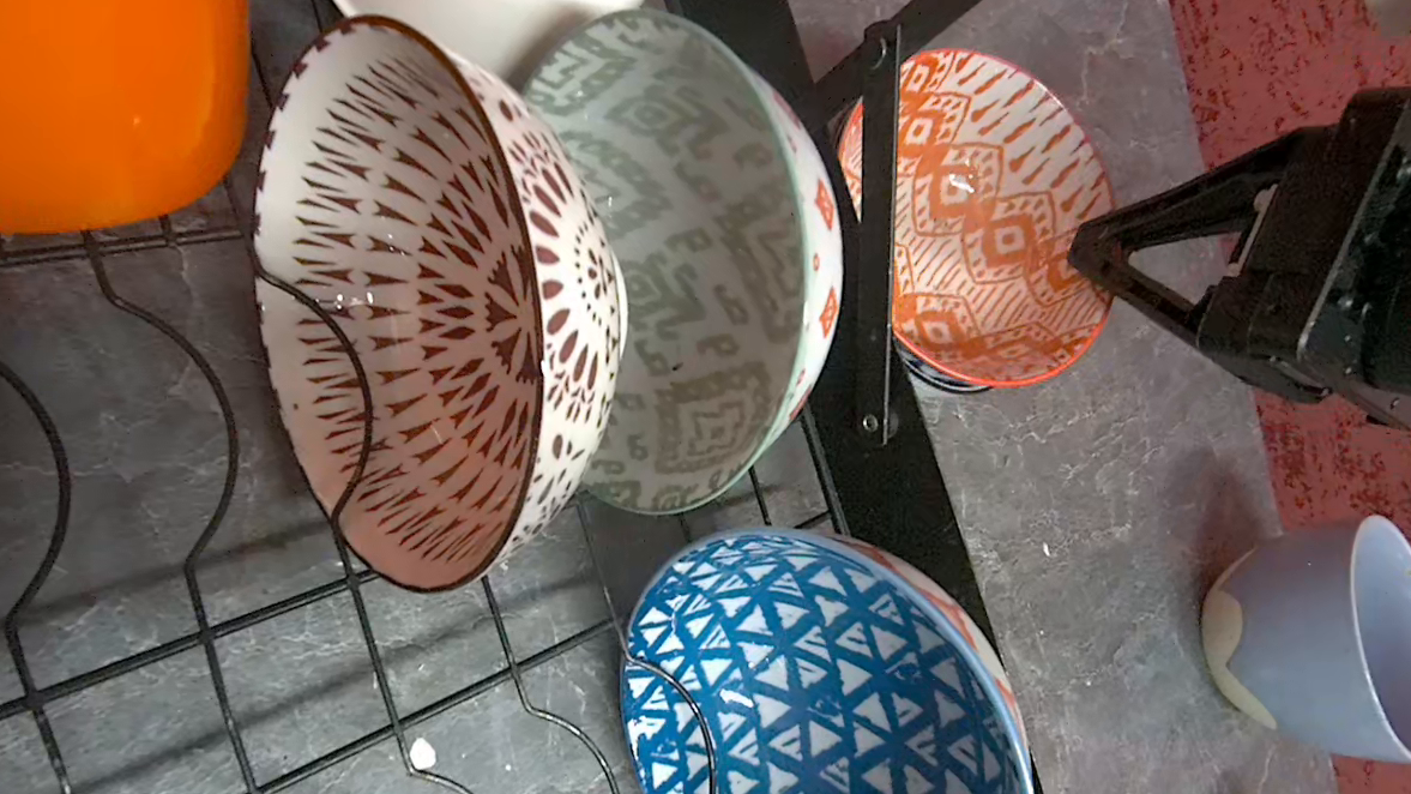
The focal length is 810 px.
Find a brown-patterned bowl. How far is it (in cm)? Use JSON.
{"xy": [420, 302], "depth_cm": 22.7}
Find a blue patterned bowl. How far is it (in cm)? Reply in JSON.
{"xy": [821, 763], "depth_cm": 23.7}
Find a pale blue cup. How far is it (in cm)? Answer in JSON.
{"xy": [1331, 650], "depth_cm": 39.5}
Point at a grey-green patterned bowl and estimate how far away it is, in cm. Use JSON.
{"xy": [694, 248], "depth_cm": 25.2}
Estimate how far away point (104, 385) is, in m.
0.209
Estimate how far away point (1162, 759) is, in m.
0.423
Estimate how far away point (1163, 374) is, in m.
0.493
